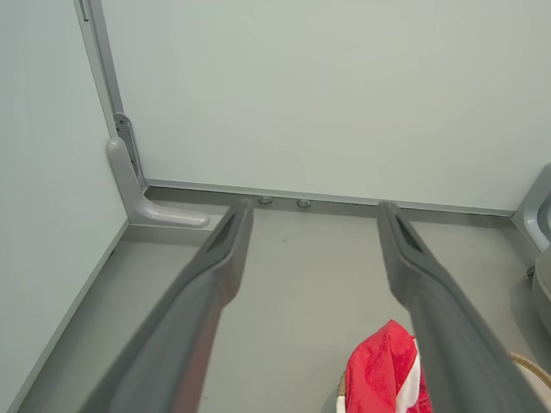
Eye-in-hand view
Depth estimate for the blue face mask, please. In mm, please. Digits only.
Can't see any blue face mask.
